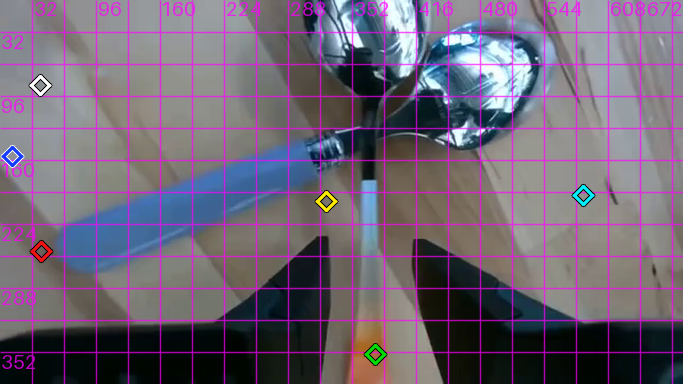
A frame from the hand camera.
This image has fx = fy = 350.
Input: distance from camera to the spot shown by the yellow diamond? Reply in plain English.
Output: The spot shown by the yellow diamond appears at a camera distance of 0.112 m.
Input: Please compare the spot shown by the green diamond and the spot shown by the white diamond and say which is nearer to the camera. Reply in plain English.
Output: For the spot shown by the green diamond versus the spot shown by the white diamond, closer to the camera is the spot shown by the white diamond.
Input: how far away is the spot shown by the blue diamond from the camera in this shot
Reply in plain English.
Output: From where the picture was taken, the spot shown by the blue diamond is about 0.103 m away.
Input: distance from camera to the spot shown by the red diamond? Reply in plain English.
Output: The picture puts the spot shown by the red diamond at a depth of 0.111 m.
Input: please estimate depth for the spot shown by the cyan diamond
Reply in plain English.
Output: The spot shown by the cyan diamond has a depth from the camera of 0.117 m.
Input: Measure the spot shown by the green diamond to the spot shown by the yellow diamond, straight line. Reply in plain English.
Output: From the spot shown by the green diamond to the spot shown by the yellow diamond it is 0.059 m.
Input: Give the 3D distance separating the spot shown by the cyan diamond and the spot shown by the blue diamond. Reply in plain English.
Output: The segment joining the spot shown by the cyan diamond and the spot shown by the blue diamond has a length of 0.183 m.
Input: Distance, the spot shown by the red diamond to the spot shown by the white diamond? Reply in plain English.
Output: The direct distance between the spot shown by the red diamond and the spot shown by the white diamond works out to 0.053 m.
